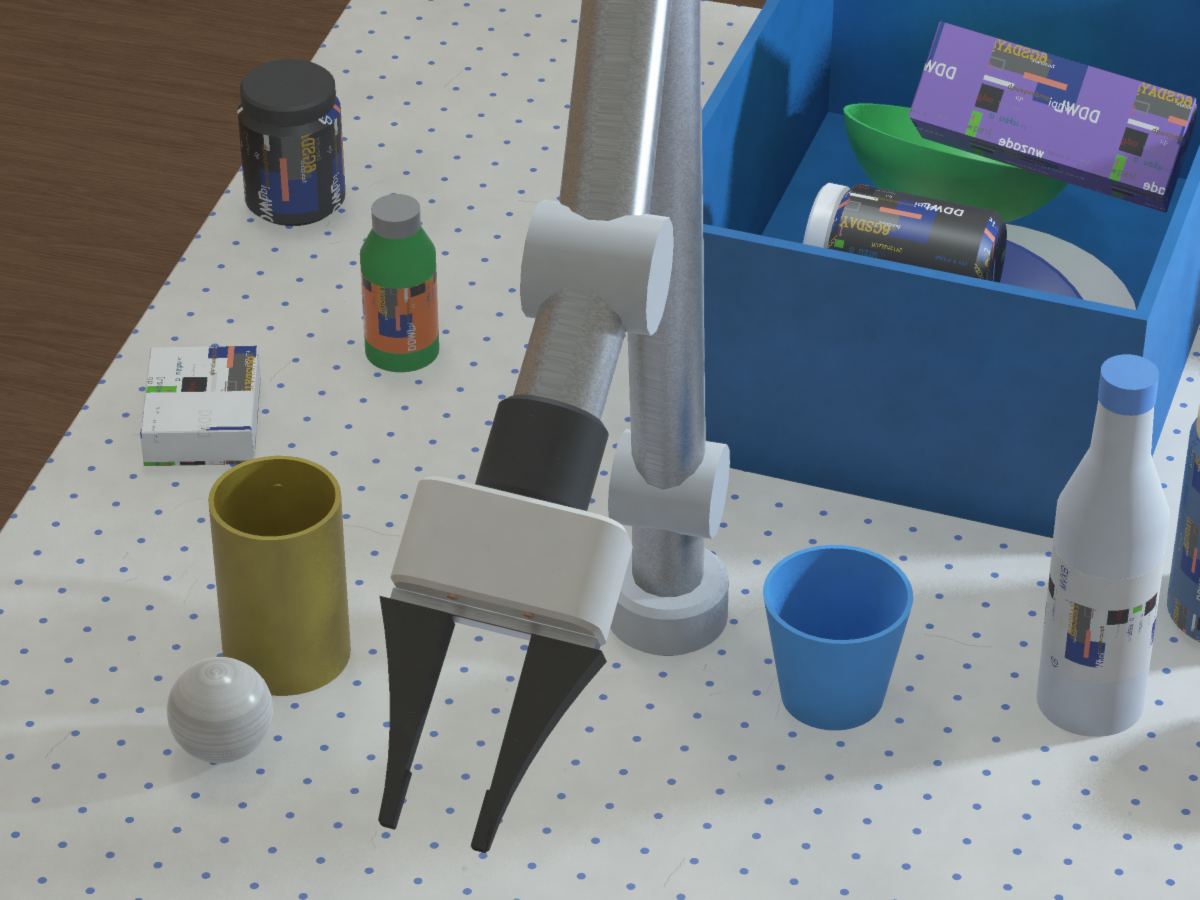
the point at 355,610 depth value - 1.97 m
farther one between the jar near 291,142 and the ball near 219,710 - the jar
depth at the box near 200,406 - 2.08 m
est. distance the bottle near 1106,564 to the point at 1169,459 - 0.28 m
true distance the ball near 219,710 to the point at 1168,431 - 0.63 m
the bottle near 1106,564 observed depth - 1.81 m
